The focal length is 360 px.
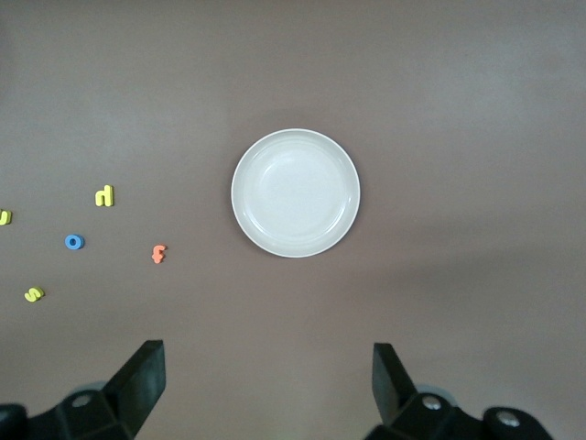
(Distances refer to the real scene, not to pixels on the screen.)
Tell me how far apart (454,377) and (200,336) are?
455mm

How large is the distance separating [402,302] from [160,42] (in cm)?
56.8

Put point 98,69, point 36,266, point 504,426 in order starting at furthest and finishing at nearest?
point 36,266, point 98,69, point 504,426

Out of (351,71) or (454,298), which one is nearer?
(351,71)

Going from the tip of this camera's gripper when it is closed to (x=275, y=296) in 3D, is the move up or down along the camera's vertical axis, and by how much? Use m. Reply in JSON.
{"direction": "down", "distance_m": 0.067}

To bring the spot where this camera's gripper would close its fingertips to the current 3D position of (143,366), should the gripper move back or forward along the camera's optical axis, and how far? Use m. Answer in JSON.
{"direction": "back", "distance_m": 0.036}

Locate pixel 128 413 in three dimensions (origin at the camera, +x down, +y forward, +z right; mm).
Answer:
(64, 117, -55)

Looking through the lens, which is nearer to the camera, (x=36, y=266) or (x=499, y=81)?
(x=499, y=81)

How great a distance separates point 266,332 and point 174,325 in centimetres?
15.8

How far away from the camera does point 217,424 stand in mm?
636

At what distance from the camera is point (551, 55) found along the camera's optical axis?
543mm

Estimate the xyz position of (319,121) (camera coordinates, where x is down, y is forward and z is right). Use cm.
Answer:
(-15.6, 55.5, 3.7)

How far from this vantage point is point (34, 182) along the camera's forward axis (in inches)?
22.14

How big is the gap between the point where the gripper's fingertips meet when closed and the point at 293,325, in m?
0.458

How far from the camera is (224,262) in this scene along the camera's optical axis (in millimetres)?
587

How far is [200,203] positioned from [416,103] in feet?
1.238

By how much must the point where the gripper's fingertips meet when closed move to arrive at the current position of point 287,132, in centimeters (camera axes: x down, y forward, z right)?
(-19.4, 37.3, -0.2)

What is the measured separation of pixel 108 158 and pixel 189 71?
18.6cm

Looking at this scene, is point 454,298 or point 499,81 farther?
point 454,298

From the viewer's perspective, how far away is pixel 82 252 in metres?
0.581

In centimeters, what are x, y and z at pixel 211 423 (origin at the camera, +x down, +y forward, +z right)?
(36.6, 63.5, -15.2)

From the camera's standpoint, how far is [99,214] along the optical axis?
572 mm

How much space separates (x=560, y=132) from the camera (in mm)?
562

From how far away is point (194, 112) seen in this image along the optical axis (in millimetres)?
549

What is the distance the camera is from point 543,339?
24.28 inches

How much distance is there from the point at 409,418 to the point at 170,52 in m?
0.580

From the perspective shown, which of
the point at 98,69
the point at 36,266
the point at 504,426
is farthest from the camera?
the point at 36,266
